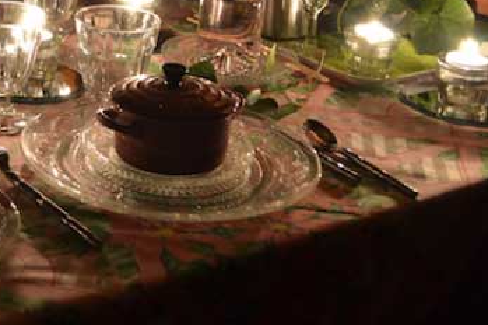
* **true length of the glass plate at (169, 194):** 26 cm
* **the glass plate at (169, 194) depth estimate:** 154 cm
